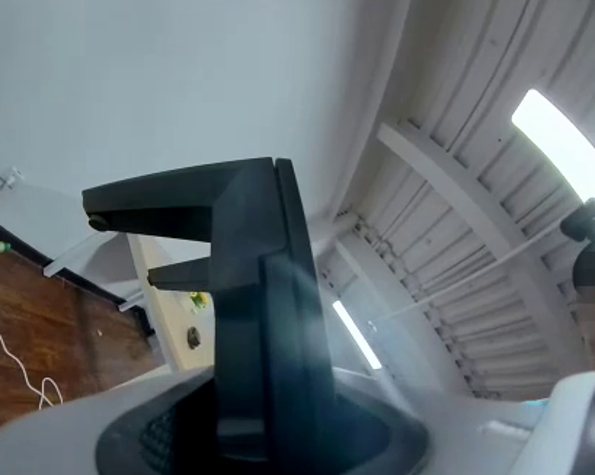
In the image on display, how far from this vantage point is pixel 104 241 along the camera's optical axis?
3.229 ft

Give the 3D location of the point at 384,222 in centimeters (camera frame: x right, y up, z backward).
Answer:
(97.2, 17.0, -245.1)

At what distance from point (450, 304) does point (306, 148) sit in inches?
79.56

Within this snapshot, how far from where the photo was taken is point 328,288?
382.8 centimetres

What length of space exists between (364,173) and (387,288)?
4.353ft

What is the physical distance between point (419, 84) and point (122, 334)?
3086 mm

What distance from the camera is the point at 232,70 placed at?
2.897ft

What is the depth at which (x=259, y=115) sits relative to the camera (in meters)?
1.168

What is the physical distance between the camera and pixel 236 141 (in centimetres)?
120.3

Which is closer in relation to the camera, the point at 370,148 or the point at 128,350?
the point at 128,350

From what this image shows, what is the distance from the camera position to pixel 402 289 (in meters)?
2.511

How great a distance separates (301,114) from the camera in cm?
133.5

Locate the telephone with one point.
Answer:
(249, 301)

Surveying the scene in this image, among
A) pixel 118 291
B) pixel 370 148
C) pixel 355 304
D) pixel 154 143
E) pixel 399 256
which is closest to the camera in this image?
pixel 154 143

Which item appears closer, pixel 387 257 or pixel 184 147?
pixel 184 147

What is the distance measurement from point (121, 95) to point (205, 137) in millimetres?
469

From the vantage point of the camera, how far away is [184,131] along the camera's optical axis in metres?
0.956

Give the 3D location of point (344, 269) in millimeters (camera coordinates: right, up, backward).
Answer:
(720, -481, -3374)
